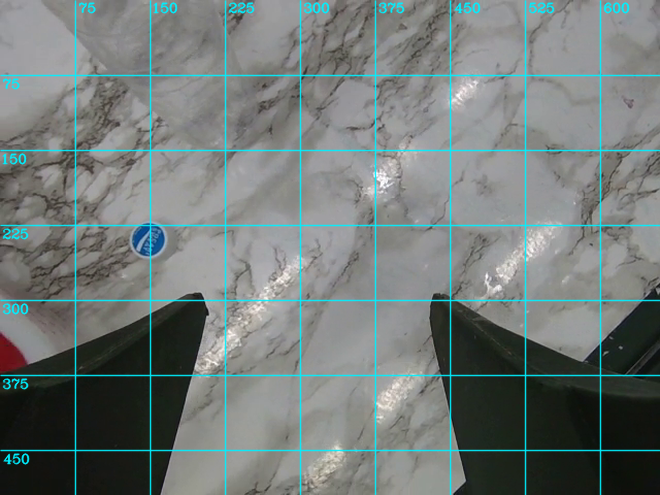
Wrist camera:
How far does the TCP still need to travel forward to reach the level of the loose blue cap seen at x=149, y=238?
114 millimeters.
